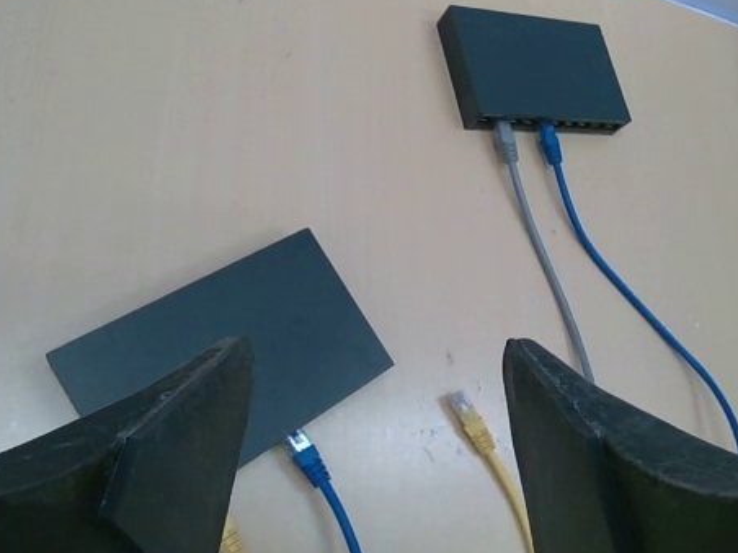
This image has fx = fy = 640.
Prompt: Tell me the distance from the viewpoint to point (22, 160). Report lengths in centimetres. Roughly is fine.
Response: Around 36 cm

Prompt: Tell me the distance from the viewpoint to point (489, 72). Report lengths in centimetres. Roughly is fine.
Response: Around 49 cm

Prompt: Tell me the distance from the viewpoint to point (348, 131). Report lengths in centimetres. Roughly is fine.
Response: Around 45 cm

